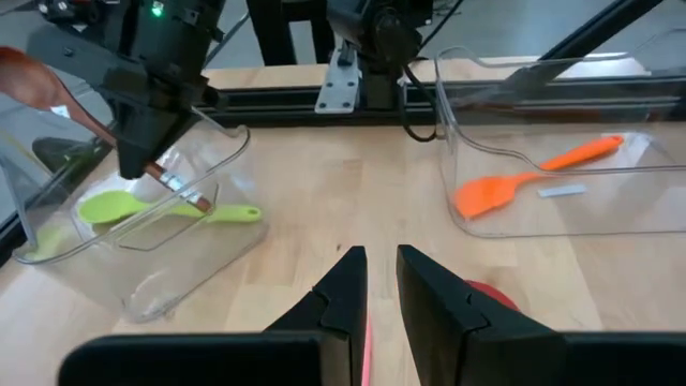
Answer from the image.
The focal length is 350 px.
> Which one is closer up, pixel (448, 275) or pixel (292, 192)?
Pixel (448, 275)
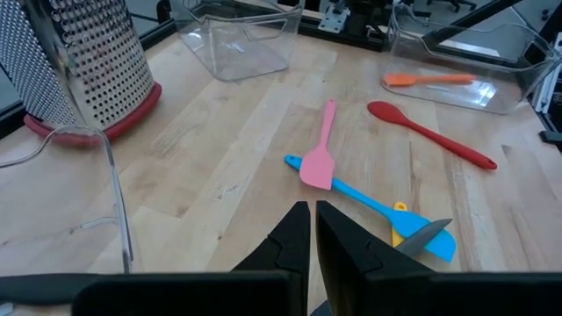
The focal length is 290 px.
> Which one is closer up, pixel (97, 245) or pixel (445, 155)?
Pixel (97, 245)
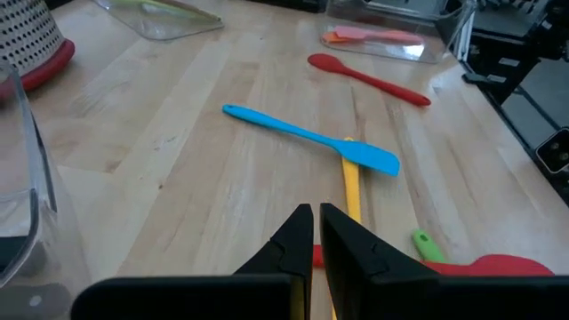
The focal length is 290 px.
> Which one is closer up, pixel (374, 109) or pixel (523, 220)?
Pixel (523, 220)
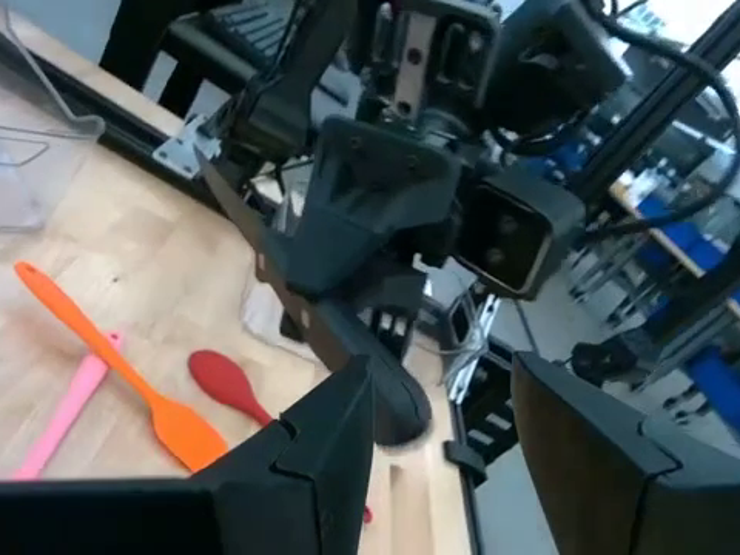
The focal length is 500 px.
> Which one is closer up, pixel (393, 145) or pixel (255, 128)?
Pixel (393, 145)
